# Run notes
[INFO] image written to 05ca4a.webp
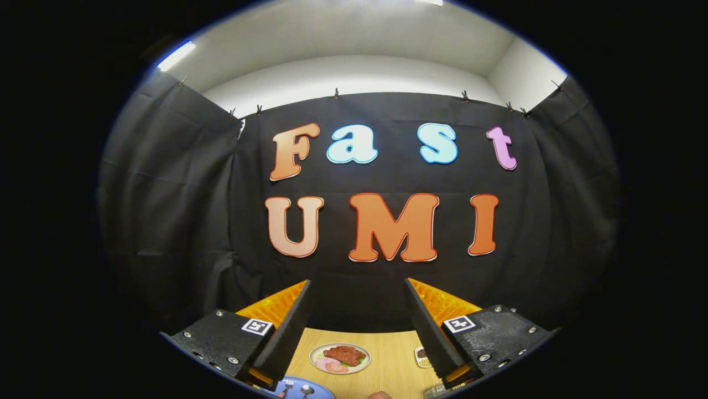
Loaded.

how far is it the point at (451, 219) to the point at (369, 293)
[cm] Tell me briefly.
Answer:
Approximately 49.0 centimetres.
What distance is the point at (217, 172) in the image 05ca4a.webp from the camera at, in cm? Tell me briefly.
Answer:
Estimated at 77.2 centimetres.
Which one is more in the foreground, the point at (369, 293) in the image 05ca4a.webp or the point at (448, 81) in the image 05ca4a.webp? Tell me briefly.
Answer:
The nearer one is the point at (369, 293) in the image 05ca4a.webp.
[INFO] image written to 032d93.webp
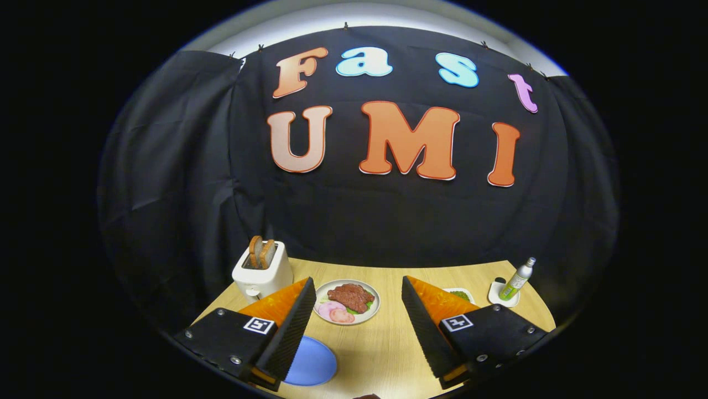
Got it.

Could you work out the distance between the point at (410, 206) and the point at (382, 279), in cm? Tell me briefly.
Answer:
roughly 32.6 centimetres
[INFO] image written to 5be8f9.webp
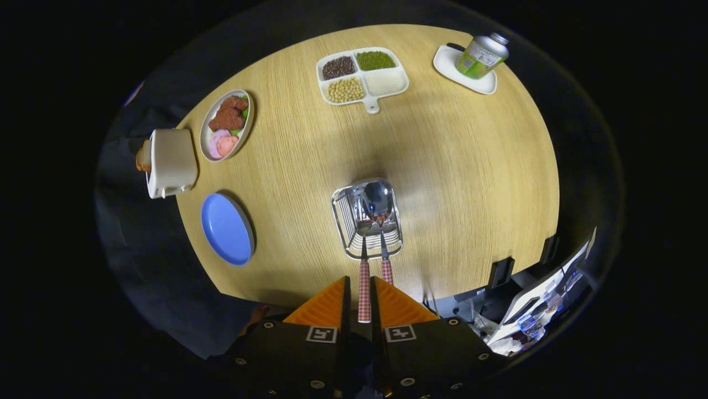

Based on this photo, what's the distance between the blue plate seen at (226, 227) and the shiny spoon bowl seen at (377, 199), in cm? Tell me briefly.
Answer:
It's about 38.6 centimetres.
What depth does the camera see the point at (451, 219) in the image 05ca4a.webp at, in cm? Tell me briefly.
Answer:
Close to 66.9 centimetres.
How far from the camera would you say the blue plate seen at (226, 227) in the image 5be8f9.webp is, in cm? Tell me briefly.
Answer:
37.3 centimetres from the camera.
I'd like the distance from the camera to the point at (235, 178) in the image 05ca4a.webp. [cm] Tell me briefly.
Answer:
I'd estimate 84.3 centimetres.
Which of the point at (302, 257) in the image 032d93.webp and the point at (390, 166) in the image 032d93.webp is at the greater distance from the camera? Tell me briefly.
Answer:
The point at (302, 257) in the image 032d93.webp is further away.
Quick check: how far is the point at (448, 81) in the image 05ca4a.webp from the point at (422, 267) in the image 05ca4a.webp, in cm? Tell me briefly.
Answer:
Straight line: 165.4 centimetres.
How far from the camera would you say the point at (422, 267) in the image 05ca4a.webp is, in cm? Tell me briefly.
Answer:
Roughly 67.3 centimetres from the viewpoint.
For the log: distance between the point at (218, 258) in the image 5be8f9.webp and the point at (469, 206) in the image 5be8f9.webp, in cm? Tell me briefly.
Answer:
Around 68.2 centimetres, point to point.
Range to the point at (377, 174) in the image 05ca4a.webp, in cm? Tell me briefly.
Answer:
Somewhere near 73.9 centimetres.
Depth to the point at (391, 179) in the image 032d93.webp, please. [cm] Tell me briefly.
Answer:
The camera is 65.9 centimetres from the point at (391, 179) in the image 032d93.webp.
